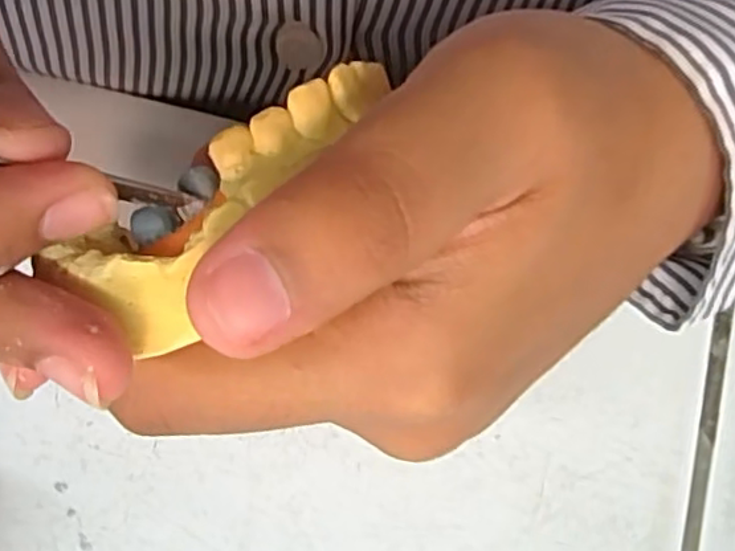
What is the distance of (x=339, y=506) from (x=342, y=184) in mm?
102

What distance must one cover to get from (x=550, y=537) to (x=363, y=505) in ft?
0.142

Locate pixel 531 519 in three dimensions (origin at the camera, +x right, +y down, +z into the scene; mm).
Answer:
(37, 57, 181)

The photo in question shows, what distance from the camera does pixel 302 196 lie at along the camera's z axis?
0.096 metres

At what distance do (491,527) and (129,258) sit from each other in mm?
116

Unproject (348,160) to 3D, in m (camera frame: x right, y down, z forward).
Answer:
(-0.003, -0.014, 0.098)

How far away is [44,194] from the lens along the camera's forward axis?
93mm

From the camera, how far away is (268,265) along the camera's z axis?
0.312 feet

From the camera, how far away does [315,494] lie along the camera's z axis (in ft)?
0.568

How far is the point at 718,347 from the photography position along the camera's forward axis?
20.1cm

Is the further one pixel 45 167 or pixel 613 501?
pixel 613 501

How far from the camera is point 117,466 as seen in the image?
16.7 centimetres

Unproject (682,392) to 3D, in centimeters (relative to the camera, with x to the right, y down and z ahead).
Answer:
(7.4, 2.9, 19.7)

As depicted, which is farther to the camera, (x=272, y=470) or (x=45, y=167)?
(x=272, y=470)

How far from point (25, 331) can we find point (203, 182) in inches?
1.44

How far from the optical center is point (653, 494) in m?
0.188

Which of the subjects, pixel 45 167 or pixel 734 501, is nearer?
pixel 45 167

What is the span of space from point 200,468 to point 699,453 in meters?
0.119

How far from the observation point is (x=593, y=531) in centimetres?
18.3

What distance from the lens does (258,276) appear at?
0.310 feet
